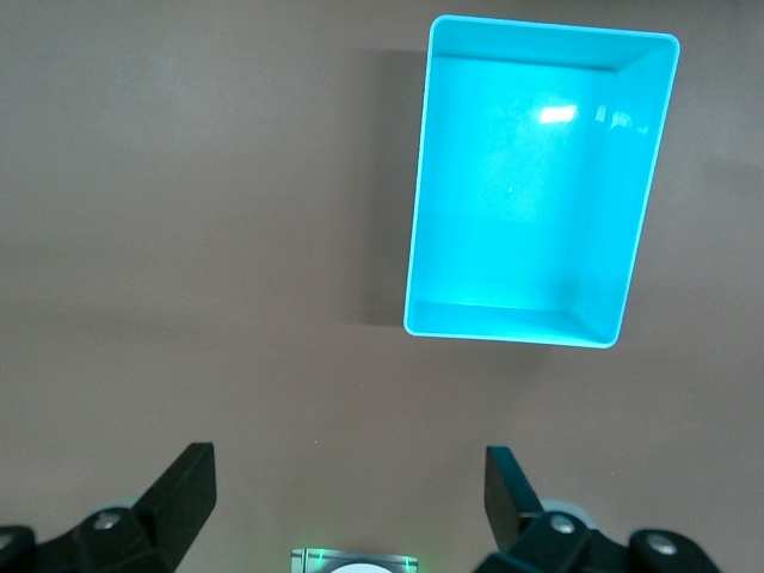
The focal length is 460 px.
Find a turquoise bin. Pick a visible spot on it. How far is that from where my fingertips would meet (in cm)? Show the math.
Where the fingertips would meet: at (354, 456), depth ≈ 16.4 cm
Turquoise bin: at (544, 114), depth ≈ 54.8 cm
Ahead = object depth - fingertip depth = 54.8 - 16.4 = 38.4 cm
Right of the fingertips ≈ 20.2 cm
Down from the fingertips ≈ -26.8 cm
Straight-line distance = sqrt(ahead^2 + right^2 + down^2) = sqrt(38.4^2 + 20.2^2 + (-26.8)^2) = 51.0 cm
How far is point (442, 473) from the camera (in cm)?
67.1
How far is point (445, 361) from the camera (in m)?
0.627
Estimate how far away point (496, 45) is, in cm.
48.5
